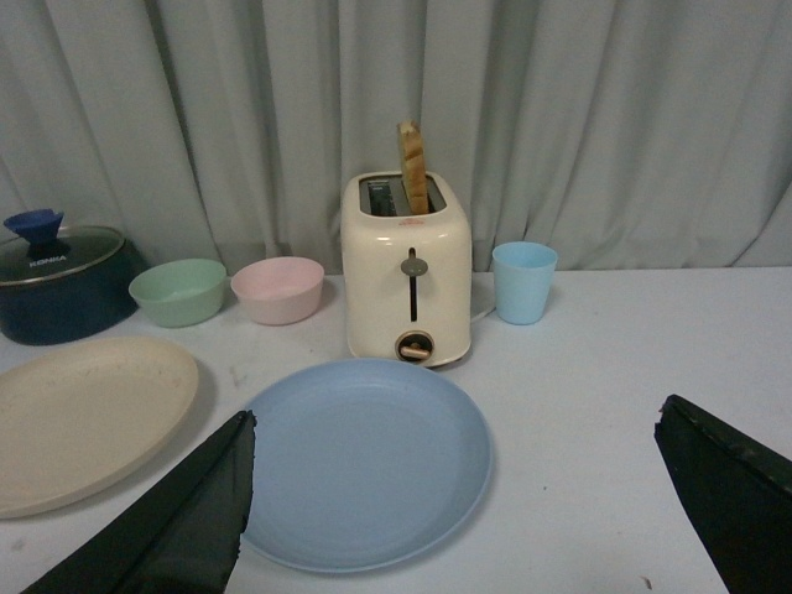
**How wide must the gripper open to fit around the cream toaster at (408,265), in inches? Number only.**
5.0

